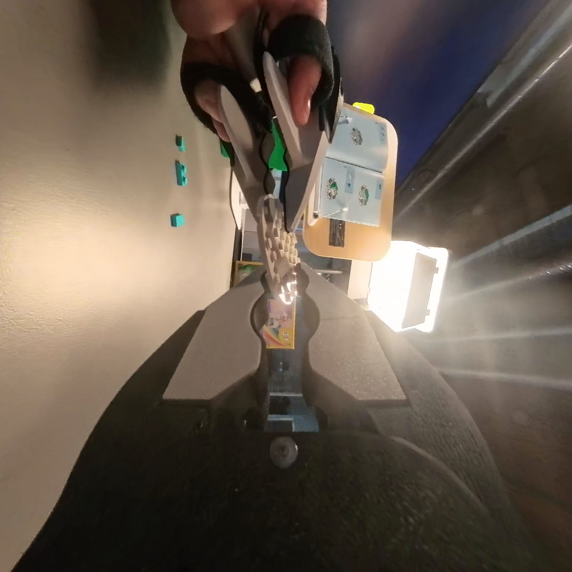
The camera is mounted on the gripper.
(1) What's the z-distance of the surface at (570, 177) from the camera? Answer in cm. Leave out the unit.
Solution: 190.2
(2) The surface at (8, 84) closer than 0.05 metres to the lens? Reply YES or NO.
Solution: NO
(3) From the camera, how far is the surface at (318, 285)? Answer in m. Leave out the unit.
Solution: 0.110
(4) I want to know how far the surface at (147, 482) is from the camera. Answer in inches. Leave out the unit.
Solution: 1.8
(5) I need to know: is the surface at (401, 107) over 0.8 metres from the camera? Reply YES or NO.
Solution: YES
